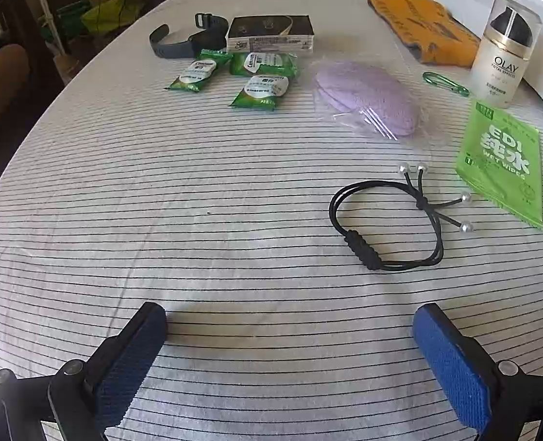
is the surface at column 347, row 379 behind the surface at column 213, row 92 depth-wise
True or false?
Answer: false
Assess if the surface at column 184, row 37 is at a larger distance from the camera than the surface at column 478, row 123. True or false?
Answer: true
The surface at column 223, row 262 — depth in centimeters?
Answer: ~13 centimetres
